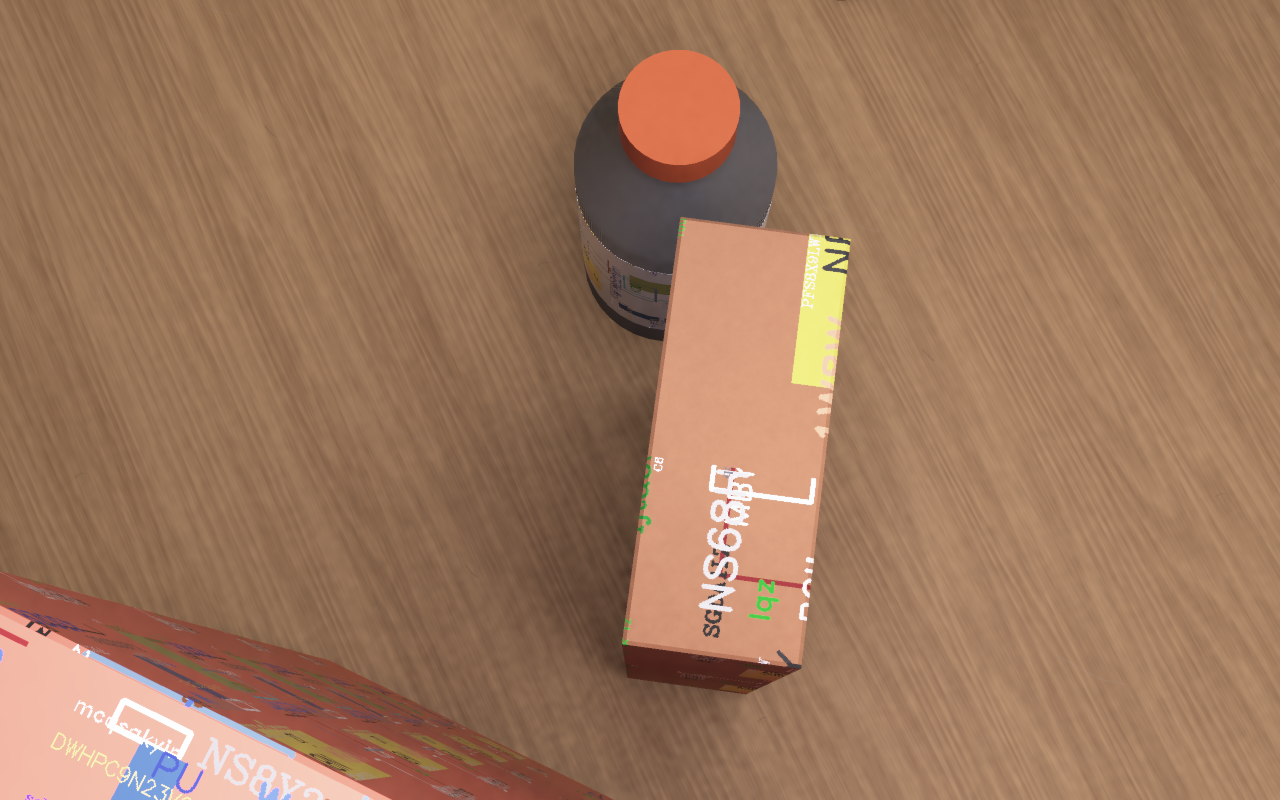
Q1. Depth estimate for the box @ column 735, row 457, please. [cm] A rough figure will do. Number only.
A1. 34

Q2. Distance between pixel column 1166, row 576 and the bottle @ column 665, row 177 please
[cm] A rough figure will do. Number only.
A2. 22

Q3. Pixel column 1166, row 576 is how far from the camera? [cm] A rough figure will do. Number only.
A3. 51

Q4. How far is pixel column 697, row 412 from me, looking through this camera? [cm] A rough figure will do. Number only.
A4. 34

Q5. please estimate depth for the bottle @ column 665, row 177
[cm] A rough figure will do. Number only.
A5. 41

